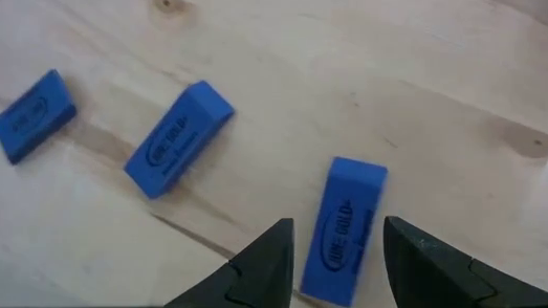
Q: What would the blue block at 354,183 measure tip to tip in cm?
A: 4.9 centimeters.
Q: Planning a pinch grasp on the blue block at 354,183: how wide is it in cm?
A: 1.8 centimeters.
